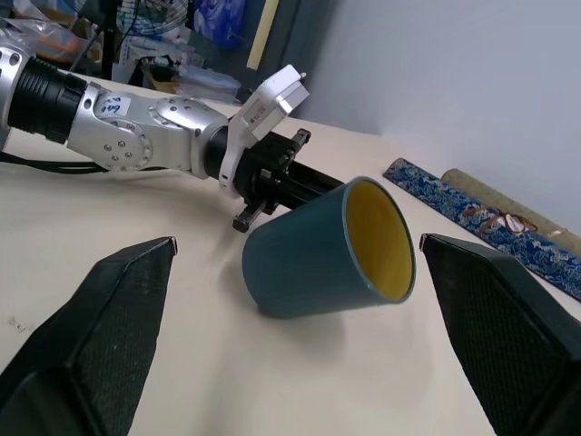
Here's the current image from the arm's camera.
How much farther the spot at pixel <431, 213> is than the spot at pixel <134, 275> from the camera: 0.539 m.
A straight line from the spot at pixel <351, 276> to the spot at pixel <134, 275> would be 0.145 m long.
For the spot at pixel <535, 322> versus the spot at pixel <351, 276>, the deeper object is the spot at pixel <351, 276>.
